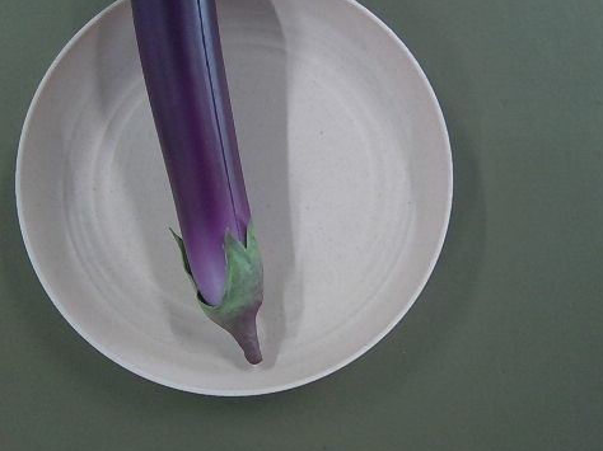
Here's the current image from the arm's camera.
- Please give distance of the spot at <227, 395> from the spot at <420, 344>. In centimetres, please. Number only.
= 11.0
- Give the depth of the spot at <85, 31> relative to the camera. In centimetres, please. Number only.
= 31.8
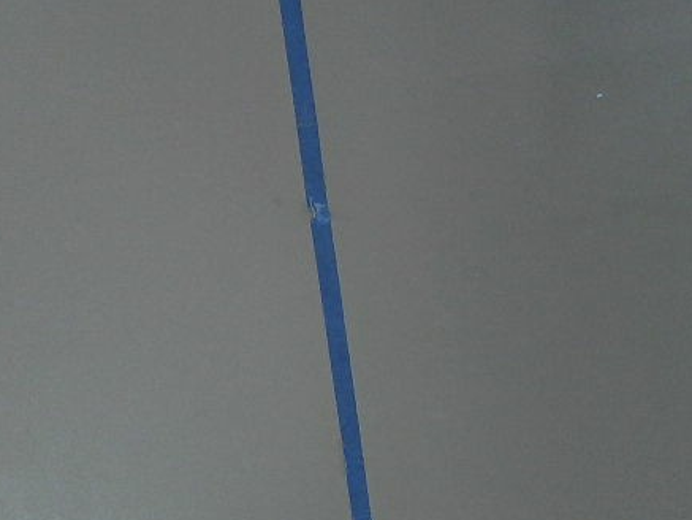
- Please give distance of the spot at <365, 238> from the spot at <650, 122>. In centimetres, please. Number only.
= 14.5
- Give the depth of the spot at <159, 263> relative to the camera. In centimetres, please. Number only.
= 35.8
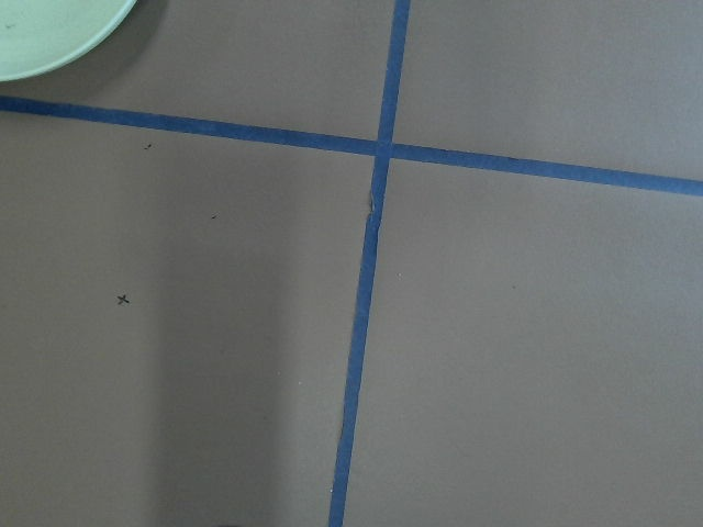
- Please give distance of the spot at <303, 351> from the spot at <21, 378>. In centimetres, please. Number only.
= 20.1
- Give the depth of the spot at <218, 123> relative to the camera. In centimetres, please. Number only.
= 34.6
